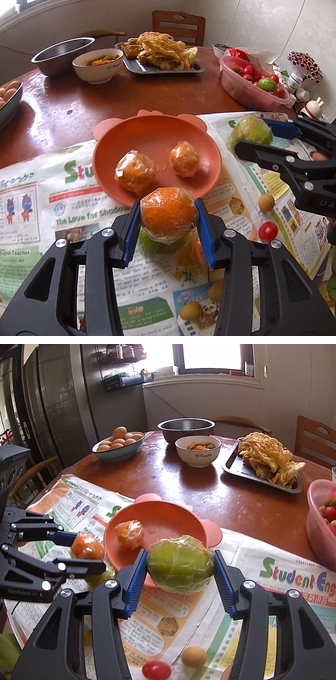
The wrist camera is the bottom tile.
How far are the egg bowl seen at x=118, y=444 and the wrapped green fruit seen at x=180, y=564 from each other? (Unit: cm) 44.4 cm.
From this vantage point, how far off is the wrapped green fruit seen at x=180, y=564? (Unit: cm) 9.6 cm.
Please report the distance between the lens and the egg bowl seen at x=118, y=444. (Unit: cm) 43.7 cm.
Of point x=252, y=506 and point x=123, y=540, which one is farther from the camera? Point x=252, y=506.
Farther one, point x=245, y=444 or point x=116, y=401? Point x=116, y=401.
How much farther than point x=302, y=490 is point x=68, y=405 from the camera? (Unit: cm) 34.0 cm.
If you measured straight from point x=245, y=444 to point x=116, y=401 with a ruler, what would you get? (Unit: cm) 86.9 cm.
